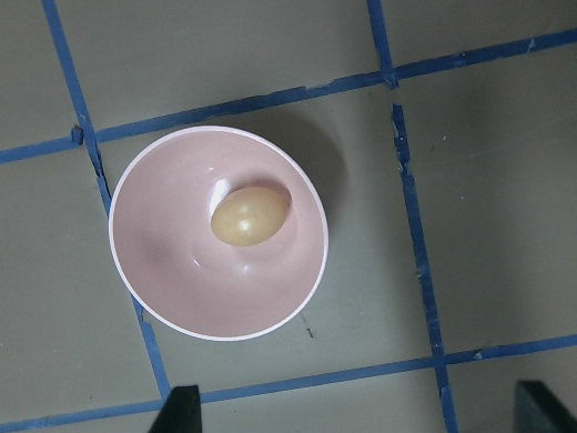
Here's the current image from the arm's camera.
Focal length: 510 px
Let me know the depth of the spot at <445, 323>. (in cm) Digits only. 41.9
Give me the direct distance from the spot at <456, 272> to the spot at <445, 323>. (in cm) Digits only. 4.5
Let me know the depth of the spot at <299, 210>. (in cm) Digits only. 39.0
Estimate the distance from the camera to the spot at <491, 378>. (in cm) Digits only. 42.6
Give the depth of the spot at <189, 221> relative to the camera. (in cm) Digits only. 41.0
